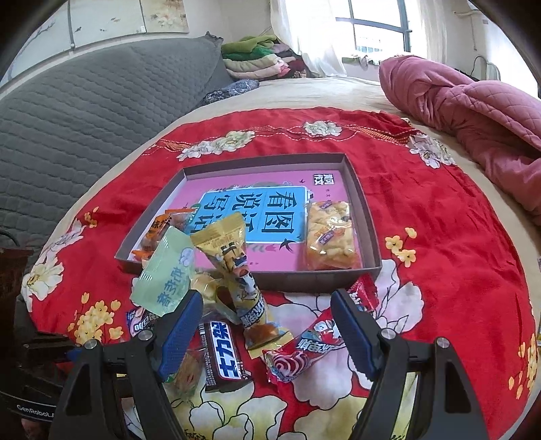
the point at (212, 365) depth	14 centimetres
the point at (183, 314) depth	9 centimetres
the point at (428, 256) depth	19 centimetres
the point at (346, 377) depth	12 centimetres
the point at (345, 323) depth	9 centimetres
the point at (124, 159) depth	61 centimetres
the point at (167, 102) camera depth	82 centimetres
